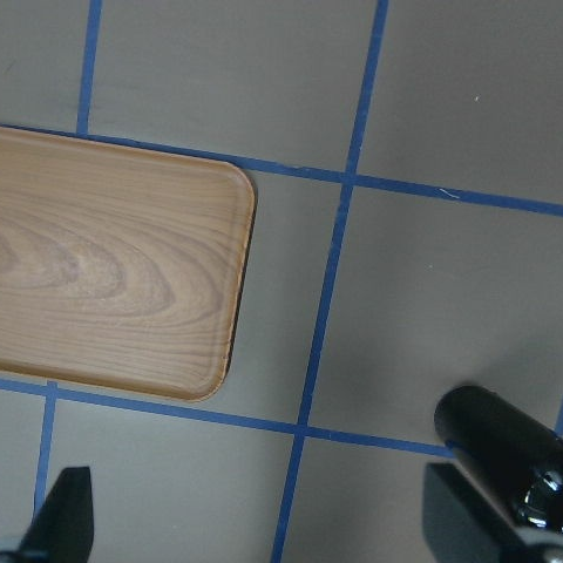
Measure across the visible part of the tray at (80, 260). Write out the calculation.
True size ≈ 22.4 cm
Edges: (51, 376), (89, 141)
Apparent size = √((89 - 51)² + (376 - 141)²) = 238 px
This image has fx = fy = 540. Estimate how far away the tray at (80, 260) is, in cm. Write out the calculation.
Distance from the camera = focal length · true size / apparent size = 540 · 22.4 / 238 = 50.8 cm
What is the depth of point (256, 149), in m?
0.488
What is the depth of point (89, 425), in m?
0.530
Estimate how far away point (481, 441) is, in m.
0.433
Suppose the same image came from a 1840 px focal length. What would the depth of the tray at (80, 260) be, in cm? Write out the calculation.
Distance from the camera = focal length · true size / apparent size = 1840 · 22.4 / 238 = 173.2 cm
